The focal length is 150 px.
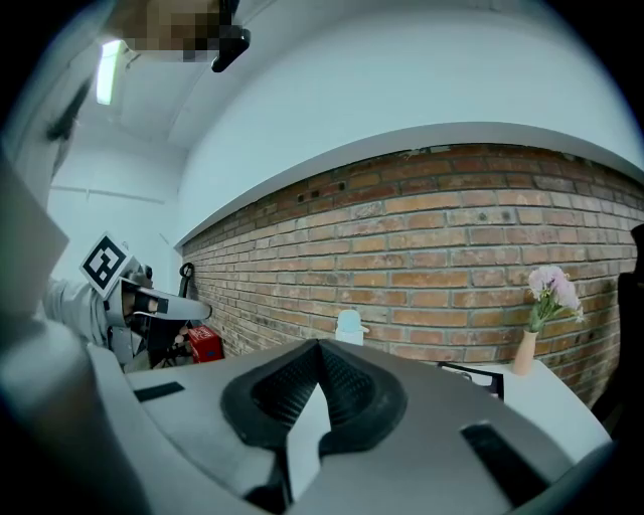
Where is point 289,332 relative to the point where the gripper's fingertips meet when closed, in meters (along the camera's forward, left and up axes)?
(0.538, 0.144, -0.276)

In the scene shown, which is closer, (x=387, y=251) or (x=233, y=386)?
(x=233, y=386)

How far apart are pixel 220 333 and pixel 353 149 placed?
1465 mm

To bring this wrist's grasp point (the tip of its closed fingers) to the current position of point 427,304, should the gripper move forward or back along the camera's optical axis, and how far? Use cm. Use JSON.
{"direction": "forward", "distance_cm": 27.5}

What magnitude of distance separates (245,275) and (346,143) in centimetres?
82.1

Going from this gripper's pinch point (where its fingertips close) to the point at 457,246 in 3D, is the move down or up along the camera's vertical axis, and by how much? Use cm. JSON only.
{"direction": "up", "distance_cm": 9.1}

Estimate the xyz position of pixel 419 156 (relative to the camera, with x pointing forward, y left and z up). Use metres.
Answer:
(0.392, -0.318, 0.343)

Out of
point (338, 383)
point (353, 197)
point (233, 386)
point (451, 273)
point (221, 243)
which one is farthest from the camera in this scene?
point (221, 243)

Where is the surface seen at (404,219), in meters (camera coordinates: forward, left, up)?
(0.425, -0.250, 0.124)

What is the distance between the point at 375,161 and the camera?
1.532 feet

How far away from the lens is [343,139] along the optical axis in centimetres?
37.2

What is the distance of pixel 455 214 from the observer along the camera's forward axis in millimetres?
346

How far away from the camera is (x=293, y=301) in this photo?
63.5 cm

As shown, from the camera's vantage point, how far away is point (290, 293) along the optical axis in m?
0.646

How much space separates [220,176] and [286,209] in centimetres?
55.7

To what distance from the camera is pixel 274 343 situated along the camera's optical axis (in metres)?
0.695

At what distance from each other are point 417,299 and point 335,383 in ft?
1.362

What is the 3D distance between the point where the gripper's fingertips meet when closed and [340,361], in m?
0.031

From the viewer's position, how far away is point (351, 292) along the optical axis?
50.4cm

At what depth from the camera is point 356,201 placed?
50.5 centimetres

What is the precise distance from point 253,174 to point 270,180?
4.62 inches

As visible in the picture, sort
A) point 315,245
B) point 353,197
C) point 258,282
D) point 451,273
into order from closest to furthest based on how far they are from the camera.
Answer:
point 451,273
point 353,197
point 315,245
point 258,282

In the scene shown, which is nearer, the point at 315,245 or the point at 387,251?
the point at 387,251

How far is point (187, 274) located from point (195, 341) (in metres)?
0.924

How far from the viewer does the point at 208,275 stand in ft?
3.815

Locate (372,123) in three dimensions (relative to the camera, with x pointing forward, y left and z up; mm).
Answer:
(323, -139, 380)

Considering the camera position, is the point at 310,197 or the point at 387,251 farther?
the point at 310,197
